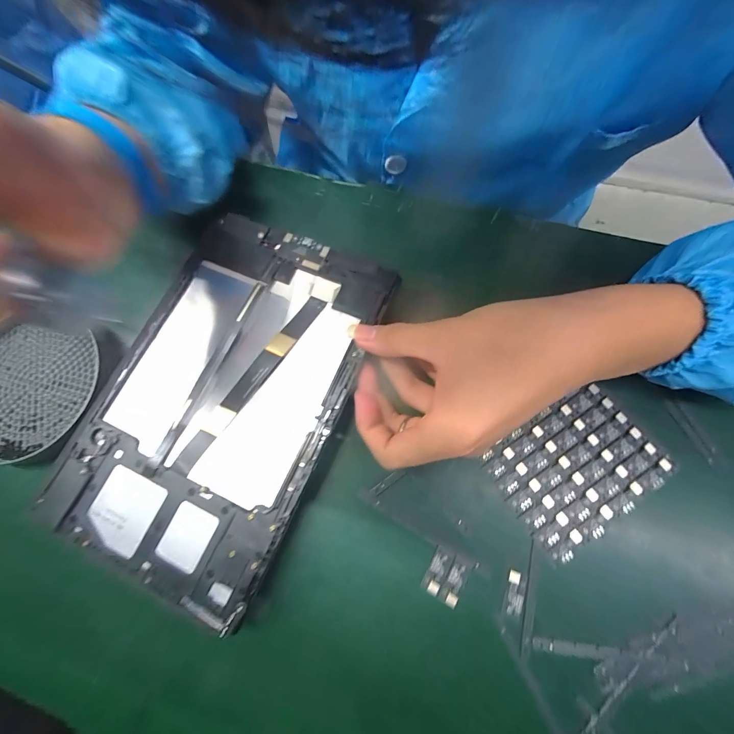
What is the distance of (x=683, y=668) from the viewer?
0.583 ft

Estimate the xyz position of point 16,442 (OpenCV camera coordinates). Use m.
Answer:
(-0.255, 0.055, 0.231)

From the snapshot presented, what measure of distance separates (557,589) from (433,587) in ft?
0.24

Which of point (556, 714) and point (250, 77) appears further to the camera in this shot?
point (250, 77)

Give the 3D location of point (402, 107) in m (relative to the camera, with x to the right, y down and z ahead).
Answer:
(0.028, -0.202, 0.248)

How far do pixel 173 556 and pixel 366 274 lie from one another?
217 mm

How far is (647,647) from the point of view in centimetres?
18.3

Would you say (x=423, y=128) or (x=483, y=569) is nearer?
(x=483, y=569)

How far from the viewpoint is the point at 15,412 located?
0.24m

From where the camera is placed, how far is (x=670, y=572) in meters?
0.19

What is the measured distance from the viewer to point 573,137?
23.9 cm

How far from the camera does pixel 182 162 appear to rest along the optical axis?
0.21 meters

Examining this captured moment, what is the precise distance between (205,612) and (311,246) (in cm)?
24.1

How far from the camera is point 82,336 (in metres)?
0.25

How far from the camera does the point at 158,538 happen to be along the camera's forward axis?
0.19m

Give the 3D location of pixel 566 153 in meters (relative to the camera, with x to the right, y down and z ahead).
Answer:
(0.154, -0.165, 0.246)

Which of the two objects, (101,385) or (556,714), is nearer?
(556,714)

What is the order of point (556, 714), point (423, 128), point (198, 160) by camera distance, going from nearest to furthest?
point (556, 714) → point (198, 160) → point (423, 128)

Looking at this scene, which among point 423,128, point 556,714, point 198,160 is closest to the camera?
point 556,714

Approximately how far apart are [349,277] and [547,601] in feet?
0.79

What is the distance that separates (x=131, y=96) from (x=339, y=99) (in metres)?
0.15

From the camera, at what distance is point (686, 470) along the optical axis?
8.04 inches
